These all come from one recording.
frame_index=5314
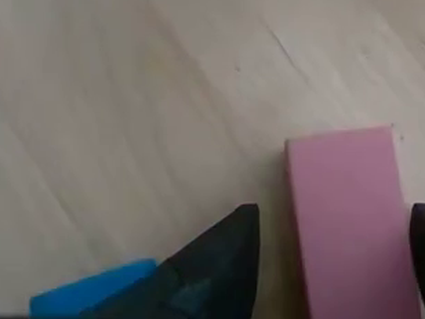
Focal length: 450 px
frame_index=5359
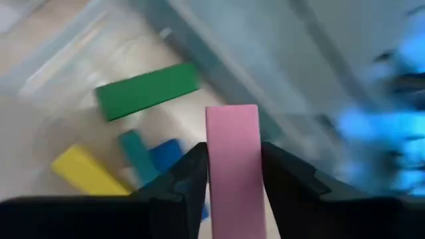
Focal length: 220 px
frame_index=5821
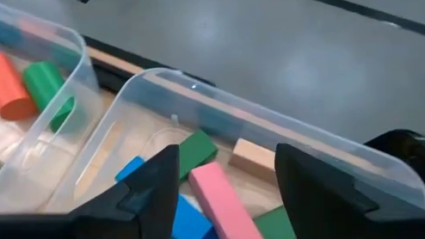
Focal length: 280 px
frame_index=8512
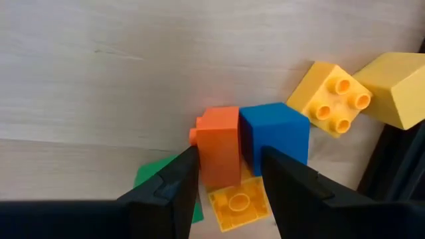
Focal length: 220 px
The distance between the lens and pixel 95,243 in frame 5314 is 11.5 cm.
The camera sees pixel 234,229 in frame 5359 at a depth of 9.1 cm.
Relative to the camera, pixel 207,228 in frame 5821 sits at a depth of 19.4 cm.
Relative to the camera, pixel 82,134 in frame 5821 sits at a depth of 24.9 cm.
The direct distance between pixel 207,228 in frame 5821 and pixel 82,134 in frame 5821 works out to 14.1 cm.
